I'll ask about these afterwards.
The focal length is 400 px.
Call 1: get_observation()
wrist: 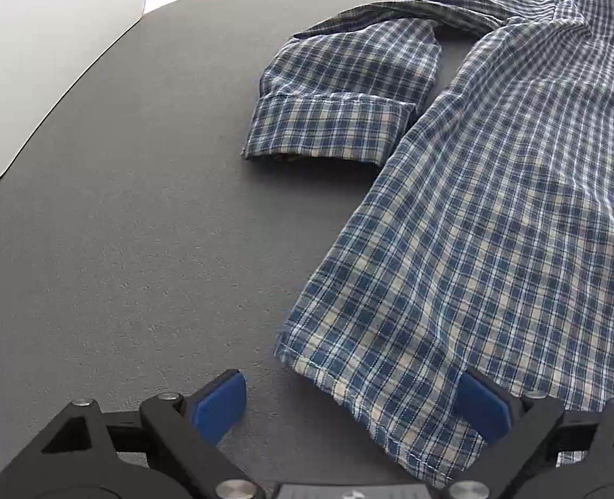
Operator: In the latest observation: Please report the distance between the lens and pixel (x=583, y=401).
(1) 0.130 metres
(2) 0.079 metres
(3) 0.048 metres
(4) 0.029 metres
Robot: 1
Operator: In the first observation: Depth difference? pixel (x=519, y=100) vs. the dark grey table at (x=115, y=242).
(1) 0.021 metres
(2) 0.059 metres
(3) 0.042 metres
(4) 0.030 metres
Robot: 3
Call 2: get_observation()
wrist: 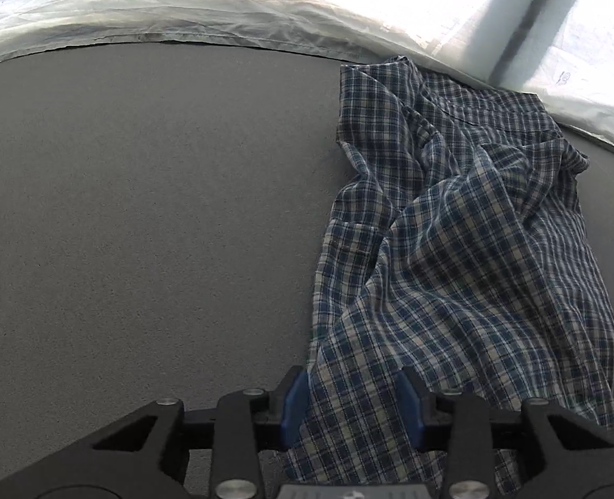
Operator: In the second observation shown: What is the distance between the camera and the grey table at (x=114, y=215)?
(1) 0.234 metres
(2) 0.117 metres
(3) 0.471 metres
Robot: 1
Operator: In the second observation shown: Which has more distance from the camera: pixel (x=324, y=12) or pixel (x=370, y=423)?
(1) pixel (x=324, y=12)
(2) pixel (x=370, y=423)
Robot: 1
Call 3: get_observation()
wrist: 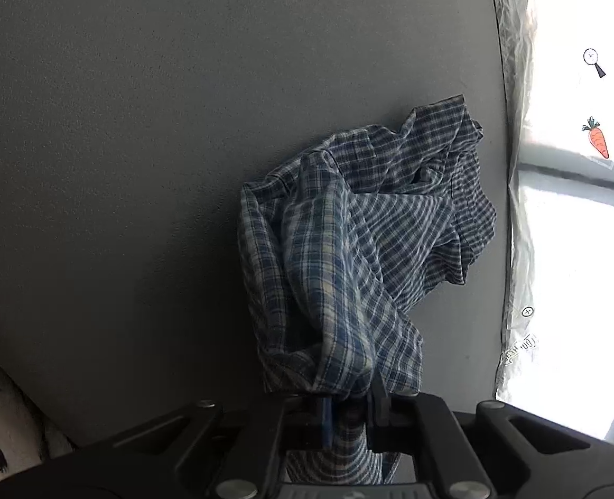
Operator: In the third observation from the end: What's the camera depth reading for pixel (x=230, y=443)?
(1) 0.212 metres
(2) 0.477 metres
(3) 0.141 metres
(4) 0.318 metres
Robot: 3
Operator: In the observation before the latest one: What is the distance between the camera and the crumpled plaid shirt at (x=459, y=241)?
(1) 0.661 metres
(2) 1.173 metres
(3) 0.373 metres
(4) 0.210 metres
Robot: 4
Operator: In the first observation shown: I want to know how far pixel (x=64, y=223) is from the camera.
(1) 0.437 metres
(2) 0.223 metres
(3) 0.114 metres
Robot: 2
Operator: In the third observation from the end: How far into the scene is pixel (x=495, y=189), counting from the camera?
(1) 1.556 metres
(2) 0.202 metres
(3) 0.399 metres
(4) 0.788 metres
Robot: 2
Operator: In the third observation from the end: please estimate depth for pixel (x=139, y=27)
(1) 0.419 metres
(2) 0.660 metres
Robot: 1
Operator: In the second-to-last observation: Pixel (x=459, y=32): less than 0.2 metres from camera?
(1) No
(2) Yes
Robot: 1
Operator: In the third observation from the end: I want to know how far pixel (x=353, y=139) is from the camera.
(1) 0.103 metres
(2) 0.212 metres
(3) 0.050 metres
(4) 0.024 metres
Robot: 2
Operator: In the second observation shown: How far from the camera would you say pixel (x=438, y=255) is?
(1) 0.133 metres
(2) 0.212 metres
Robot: 2
